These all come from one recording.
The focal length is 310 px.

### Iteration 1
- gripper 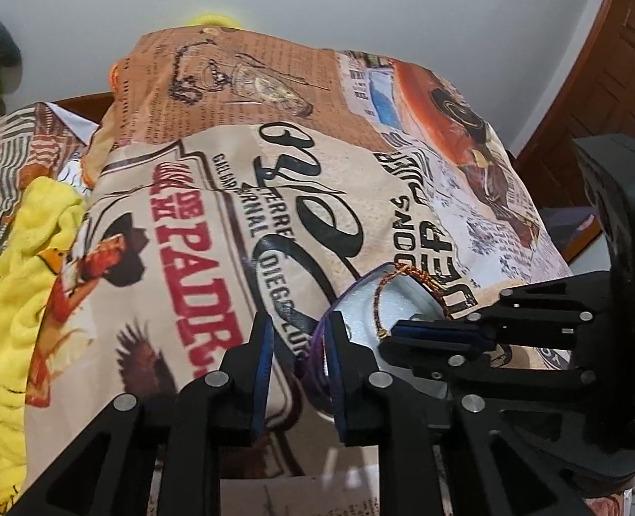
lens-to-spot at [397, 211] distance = 25.4cm.
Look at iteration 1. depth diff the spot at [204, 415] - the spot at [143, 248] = -10.1cm.

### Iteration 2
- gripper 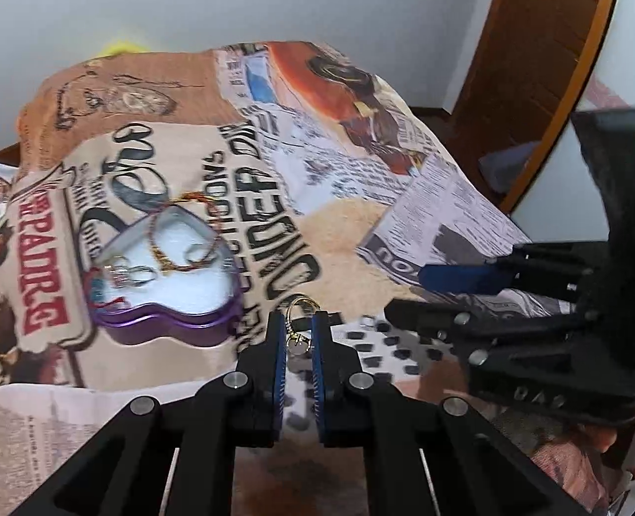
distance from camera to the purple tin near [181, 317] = 15.0cm.
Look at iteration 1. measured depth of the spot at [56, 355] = 13.7cm.

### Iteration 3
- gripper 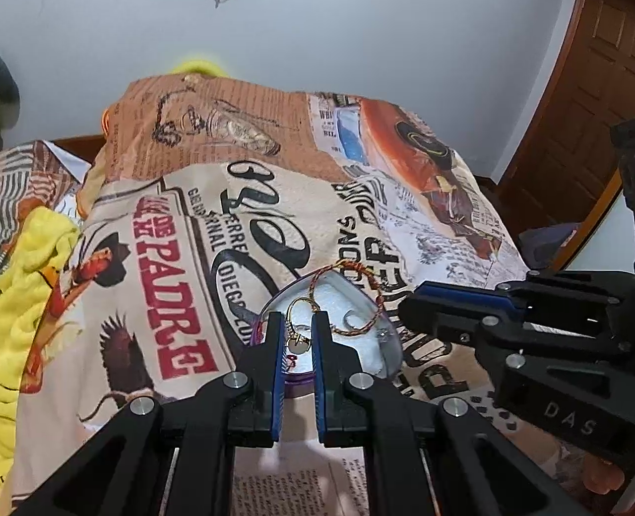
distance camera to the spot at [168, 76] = 49.6cm.
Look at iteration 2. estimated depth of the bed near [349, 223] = 23.7cm.
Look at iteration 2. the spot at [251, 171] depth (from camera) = 27.5cm.
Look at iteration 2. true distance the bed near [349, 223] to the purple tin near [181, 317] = 14.4cm.
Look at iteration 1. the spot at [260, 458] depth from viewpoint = 12.1cm.
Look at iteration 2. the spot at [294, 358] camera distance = 15.0cm.
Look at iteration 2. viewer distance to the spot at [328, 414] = 7.2cm.
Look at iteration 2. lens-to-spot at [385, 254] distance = 23.1cm.
